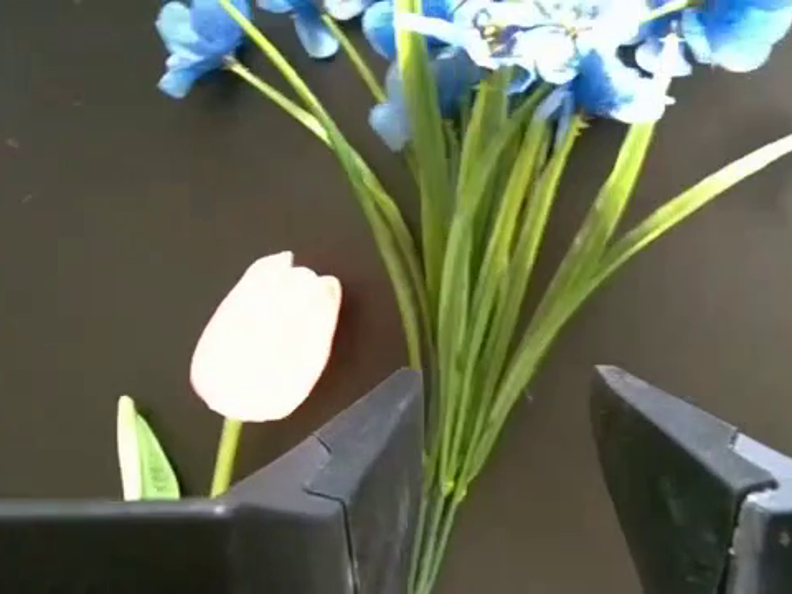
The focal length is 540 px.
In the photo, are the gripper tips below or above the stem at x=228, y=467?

above

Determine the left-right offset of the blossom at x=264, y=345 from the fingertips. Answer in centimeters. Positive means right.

-6.3

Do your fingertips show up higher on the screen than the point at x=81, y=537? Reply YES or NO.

YES

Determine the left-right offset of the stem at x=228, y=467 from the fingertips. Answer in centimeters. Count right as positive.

-8.2

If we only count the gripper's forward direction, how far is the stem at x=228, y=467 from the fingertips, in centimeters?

3.9

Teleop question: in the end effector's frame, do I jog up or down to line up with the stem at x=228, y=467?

down

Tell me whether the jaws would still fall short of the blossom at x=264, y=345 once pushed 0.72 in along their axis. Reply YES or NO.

YES

